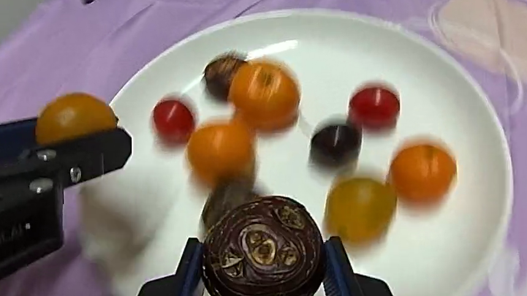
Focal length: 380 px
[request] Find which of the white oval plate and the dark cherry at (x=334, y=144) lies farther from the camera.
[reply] The dark cherry.
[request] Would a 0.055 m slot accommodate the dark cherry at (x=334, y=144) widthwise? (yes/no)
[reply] Yes.
